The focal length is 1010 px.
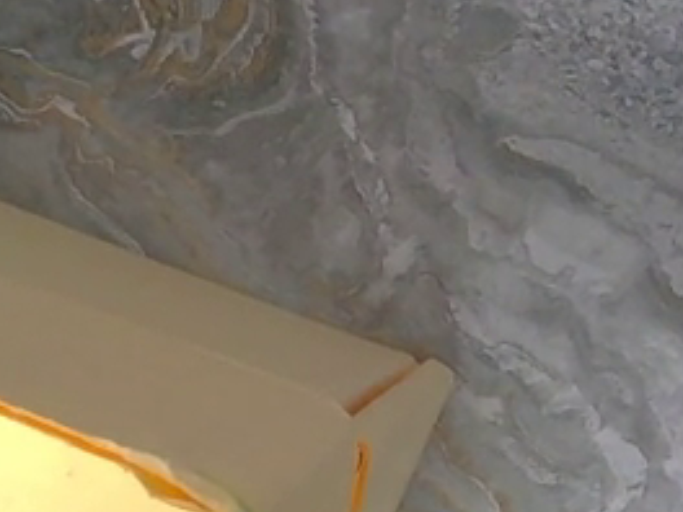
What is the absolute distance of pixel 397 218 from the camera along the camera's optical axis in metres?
0.218

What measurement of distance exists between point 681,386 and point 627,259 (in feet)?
0.090

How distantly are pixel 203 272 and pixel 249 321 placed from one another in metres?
0.034

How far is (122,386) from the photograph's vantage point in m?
0.121

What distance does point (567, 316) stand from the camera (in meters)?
0.211

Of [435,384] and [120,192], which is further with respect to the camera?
[120,192]

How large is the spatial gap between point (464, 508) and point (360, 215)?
0.065 meters

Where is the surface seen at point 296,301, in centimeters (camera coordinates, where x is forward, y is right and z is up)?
(22.1, -1.0, -1.0)

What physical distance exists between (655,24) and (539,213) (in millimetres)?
46

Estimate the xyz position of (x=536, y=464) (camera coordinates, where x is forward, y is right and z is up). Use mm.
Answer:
(210, 40, -43)

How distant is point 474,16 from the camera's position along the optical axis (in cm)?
21.9

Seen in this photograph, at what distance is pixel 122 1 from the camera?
0.233 meters

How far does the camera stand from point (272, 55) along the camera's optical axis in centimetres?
22.6

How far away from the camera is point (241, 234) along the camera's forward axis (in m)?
0.224

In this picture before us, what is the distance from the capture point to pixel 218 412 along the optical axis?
0.388 feet

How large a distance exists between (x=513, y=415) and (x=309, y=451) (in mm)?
107

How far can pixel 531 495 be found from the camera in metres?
0.209

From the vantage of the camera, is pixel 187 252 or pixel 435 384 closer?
pixel 435 384

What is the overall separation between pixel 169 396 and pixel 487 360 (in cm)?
10.6

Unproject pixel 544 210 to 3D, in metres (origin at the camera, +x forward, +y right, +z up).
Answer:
(0.214, 0.042, 0.009)
